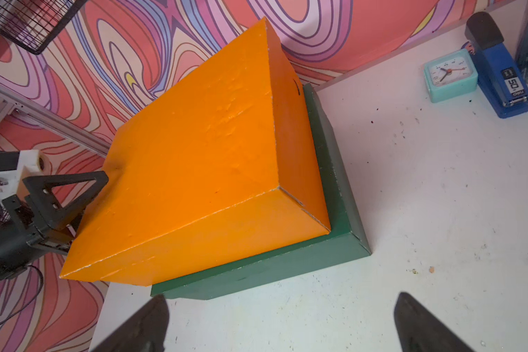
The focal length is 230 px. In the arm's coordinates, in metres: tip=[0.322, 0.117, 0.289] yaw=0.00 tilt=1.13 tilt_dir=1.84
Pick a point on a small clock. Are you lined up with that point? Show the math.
Small clock: at (450, 75)
Going straight down, the gripper lands at: (392, 332)
Error right in the picture ≈ 0.172 m
Error up in the picture ≈ 0.325 m
Picture right, in the arm's axes = (cos(yaw), sin(yaw)) = (cos(0.00), sin(0.00)) = (1.000, 0.000)
Picture up, in the arm's axes = (-sin(yaw), cos(yaw)) = (0.000, 1.000)
Move = error right × picture right + error up × picture up = 0.172 × (1.000, 0.000) + 0.325 × (0.000, 1.000) = (0.172, 0.325) m
Goal = tip + move = (0.322, 0.117) + (0.172, 0.325) = (0.494, 0.442) m
Length of the move = √(0.172² + 0.325²) = 0.368 m
Lined up (within 0.02 m)? 0.368 ≥ 0.02, so no
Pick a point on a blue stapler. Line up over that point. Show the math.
Blue stapler: at (498, 70)
Going straight down, the gripper lands at: (392, 332)
Error right in the picture ≈ 0.217 m
Error up in the picture ≈ 0.287 m
Picture right, in the arm's axes = (cos(yaw), sin(yaw)) = (cos(0.00), sin(0.00)) = (1.000, 0.000)
Picture up, in the arm's axes = (-sin(yaw), cos(yaw)) = (0.000, 1.000)
Move = error right × picture right + error up × picture up = 0.217 × (1.000, 0.000) + 0.287 × (0.000, 1.000) = (0.217, 0.287) m
Goal = tip + move = (0.322, 0.117) + (0.217, 0.287) = (0.539, 0.404) m
Length of the move = √(0.217² + 0.287²) = 0.360 m
Lined up before moving (within 0.02 m)? 0.360 ≥ 0.02, so no
